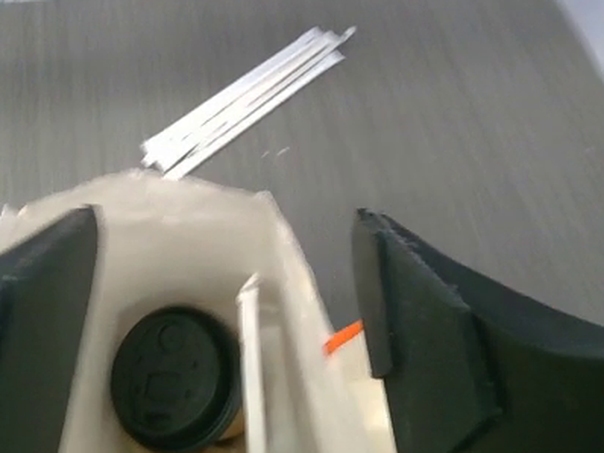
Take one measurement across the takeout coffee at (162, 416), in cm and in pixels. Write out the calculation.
True size: about 7.2 cm
Endpoints: (119, 419), (239, 411)
Apparent size = sqrt((239 - 119)^2 + (419 - 411)^2) = 120 px
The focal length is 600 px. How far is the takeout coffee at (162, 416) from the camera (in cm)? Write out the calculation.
Distance = focal length * true size / apparent size = 600 * 7.2 / 120 = 36.0 cm
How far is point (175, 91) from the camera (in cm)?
61.2
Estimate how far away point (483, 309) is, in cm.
8.5
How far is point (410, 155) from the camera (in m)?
0.580
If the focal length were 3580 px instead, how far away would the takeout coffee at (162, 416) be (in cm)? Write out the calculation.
Distance = focal length * true size / apparent size = 3580 * 7.2 / 120 = 214.8 cm
